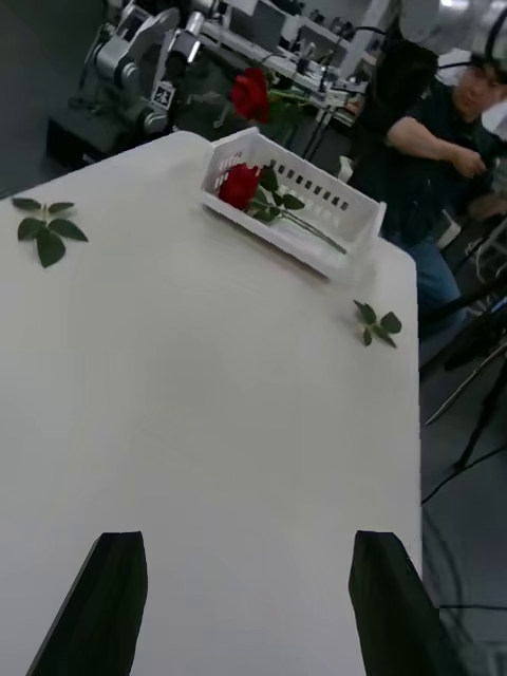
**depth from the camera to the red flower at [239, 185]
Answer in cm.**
Depth: 81.6 cm.

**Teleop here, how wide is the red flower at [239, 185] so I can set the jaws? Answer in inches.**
I'd put it at 2.5 in.

